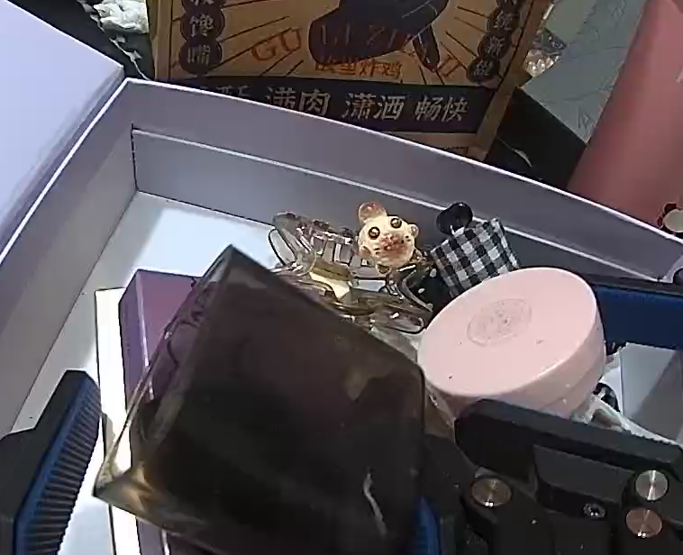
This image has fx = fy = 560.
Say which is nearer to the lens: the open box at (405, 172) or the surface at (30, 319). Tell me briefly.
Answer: The surface at (30, 319) is nearer the lens.
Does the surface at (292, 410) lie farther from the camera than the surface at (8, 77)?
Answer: no
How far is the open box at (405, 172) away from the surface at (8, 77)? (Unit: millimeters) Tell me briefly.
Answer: It's about 133 millimetres.
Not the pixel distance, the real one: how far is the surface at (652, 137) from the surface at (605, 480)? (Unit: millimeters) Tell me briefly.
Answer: Close to 143 millimetres.
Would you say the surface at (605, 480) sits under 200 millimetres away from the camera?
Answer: yes
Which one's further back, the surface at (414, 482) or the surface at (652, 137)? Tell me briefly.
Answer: The surface at (652, 137) is deeper.
